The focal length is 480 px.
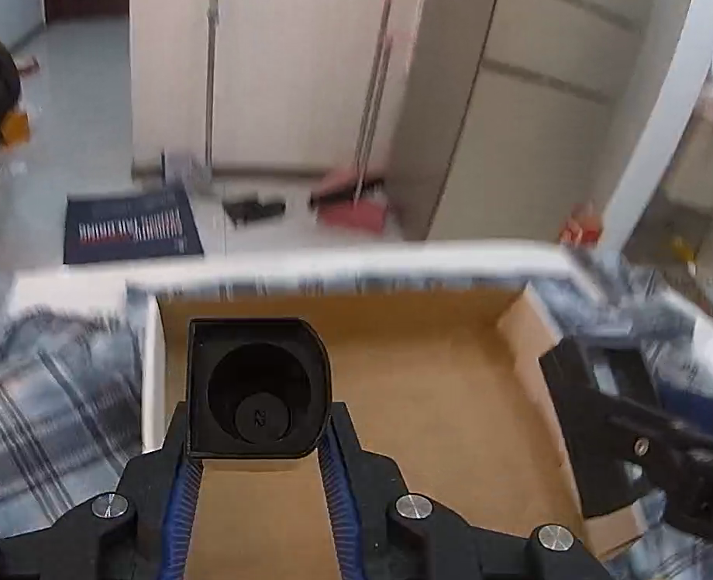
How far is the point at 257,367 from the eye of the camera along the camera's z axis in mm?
104

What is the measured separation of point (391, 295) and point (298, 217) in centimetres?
136.7

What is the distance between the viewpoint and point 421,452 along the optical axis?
25.3 centimetres

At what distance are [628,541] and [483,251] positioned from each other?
0.918ft

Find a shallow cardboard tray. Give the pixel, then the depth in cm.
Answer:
(446, 388), 28.7 cm

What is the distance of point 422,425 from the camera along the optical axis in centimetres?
26.5

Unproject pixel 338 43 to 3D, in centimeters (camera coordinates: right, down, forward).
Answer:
(-2.9, -80.2, 141.1)

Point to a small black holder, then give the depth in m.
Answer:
(256, 396), 0.107 m

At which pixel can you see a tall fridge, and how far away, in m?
[554, 1], 0.986 m

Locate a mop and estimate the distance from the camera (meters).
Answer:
(216, 1), 1.223 meters

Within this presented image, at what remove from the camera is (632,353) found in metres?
0.191

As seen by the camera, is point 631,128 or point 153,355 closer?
point 153,355

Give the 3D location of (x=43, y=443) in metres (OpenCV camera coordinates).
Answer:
(-0.148, 0.076, 0.185)

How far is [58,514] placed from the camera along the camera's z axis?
6.71 inches

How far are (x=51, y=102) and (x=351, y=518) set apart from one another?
263.3cm

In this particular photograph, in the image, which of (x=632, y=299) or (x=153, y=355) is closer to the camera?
(x=153, y=355)

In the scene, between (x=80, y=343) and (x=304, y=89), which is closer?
(x=80, y=343)

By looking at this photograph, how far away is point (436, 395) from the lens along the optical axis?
0.281 metres

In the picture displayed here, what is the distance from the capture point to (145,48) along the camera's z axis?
1.267 m

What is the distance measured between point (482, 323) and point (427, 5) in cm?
140.1

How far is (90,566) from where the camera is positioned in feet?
0.175
